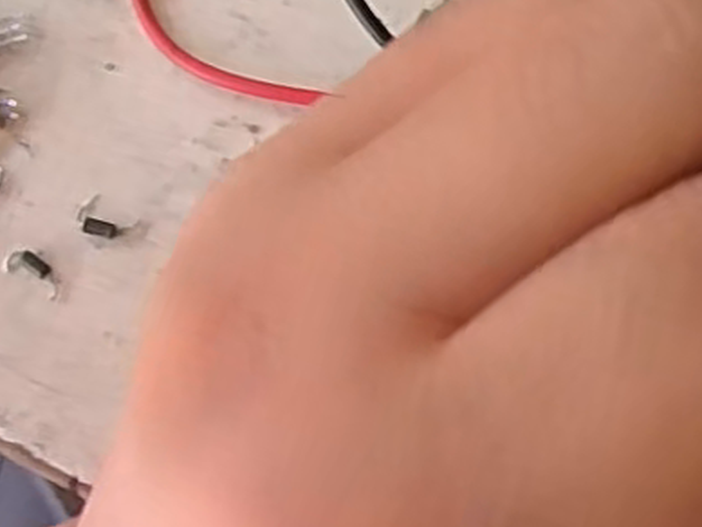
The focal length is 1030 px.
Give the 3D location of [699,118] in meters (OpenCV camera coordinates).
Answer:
(0.028, -0.012, 0.083)

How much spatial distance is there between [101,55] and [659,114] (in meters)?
0.15

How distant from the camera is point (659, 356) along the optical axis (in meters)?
0.07

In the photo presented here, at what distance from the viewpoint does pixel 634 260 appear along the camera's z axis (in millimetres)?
79

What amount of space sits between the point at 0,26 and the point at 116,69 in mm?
26

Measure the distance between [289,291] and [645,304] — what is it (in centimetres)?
2.7

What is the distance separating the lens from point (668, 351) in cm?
7.5

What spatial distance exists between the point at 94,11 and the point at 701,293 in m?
0.17

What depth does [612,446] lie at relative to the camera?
75 millimetres

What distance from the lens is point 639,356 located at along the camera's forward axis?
0.07 meters

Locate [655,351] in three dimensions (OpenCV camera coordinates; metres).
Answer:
(0.022, 0.006, 0.075)

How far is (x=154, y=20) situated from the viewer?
0.708 feet

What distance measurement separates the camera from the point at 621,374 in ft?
0.25

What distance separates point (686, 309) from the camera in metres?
0.08

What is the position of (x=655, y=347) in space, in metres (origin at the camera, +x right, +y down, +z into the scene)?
(0.022, 0.006, 0.075)

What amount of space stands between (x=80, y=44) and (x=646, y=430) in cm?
16.9

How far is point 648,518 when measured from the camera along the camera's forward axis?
0.08 m
